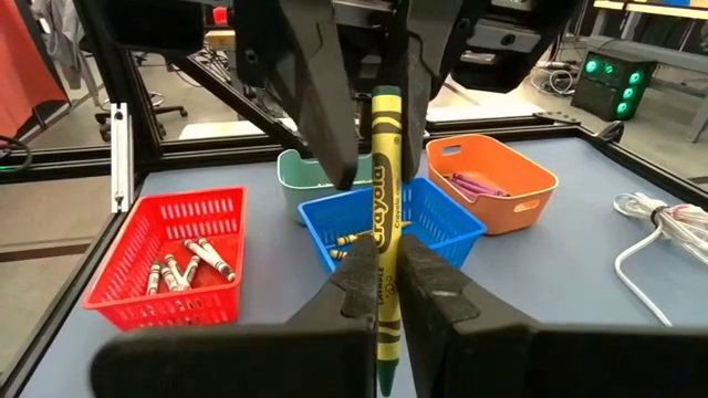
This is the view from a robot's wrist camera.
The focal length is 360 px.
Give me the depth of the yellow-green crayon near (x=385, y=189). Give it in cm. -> approx. 10.1 centimeters
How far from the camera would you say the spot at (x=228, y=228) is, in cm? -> approx. 40.6 centimeters
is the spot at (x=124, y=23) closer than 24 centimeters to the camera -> yes
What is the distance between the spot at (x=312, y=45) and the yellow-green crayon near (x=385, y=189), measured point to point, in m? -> approx. 0.049 meters
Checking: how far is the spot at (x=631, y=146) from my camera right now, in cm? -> approx. 238.5 centimeters
